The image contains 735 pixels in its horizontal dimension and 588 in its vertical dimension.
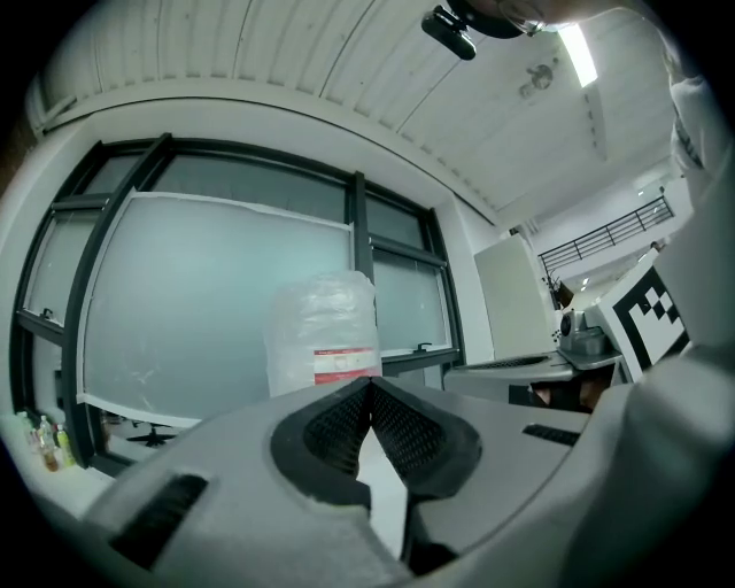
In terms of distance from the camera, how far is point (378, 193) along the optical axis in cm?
148.9

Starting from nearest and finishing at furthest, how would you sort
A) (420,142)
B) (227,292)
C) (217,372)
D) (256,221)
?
1. (217,372)
2. (227,292)
3. (256,221)
4. (420,142)

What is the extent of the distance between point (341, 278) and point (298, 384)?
0.219m

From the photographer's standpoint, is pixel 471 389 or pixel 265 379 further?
pixel 265 379

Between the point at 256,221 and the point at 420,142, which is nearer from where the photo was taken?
the point at 256,221

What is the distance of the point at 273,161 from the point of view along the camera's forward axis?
1040mm

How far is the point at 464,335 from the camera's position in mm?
1305

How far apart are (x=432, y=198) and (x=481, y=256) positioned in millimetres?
816

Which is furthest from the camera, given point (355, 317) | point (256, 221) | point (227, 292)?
point (256, 221)

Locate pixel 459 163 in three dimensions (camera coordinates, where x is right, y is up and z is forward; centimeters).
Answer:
(96.7, 136.8, 144.7)

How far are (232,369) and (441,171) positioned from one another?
223.4cm

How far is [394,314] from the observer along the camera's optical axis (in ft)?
3.817

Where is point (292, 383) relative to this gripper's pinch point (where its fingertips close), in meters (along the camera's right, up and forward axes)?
(-0.145, -0.109, 0.169)

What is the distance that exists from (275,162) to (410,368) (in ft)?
5.826

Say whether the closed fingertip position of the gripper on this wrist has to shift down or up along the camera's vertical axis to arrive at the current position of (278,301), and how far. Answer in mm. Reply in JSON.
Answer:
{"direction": "up", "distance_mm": 37}

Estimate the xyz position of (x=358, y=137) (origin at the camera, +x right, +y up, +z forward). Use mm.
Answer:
(-68, 1186, 1051)

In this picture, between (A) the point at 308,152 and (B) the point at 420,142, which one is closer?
(A) the point at 308,152

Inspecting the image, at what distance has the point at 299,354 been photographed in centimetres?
29.3

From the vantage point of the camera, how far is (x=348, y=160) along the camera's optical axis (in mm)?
1187

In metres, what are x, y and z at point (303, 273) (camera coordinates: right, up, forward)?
(-0.358, 0.109, 0.933)

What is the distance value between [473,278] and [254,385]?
1.624 metres

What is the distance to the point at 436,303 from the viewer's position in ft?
4.663

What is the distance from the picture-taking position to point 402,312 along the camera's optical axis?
1.202 metres

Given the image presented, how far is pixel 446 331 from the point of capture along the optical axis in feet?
4.513

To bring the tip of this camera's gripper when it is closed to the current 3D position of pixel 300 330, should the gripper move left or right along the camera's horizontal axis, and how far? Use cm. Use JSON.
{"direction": "left", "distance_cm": 13.1}

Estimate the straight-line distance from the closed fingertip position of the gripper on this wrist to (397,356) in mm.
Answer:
996

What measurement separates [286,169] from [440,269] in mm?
1552
